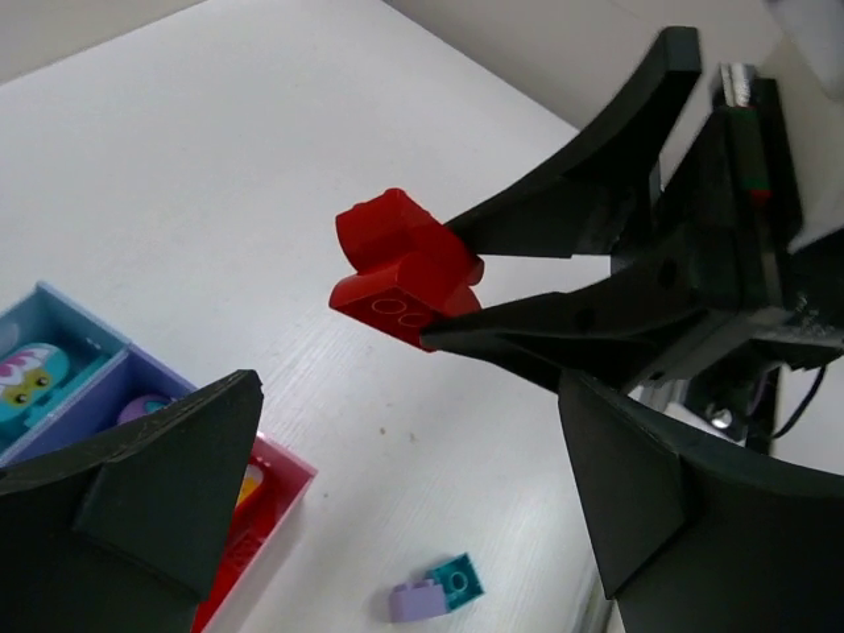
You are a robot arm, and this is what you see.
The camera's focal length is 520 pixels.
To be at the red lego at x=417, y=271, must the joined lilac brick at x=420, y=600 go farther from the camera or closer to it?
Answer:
closer
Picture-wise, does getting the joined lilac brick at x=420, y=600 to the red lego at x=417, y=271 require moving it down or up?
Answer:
up
